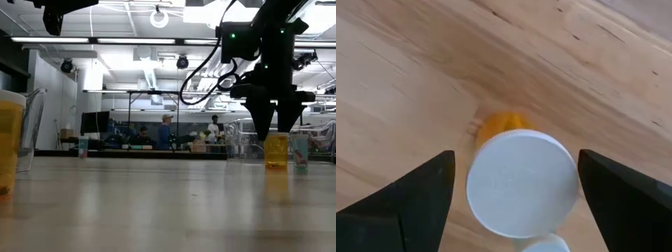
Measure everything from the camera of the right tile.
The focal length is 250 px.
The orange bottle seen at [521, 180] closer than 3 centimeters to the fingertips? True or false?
true
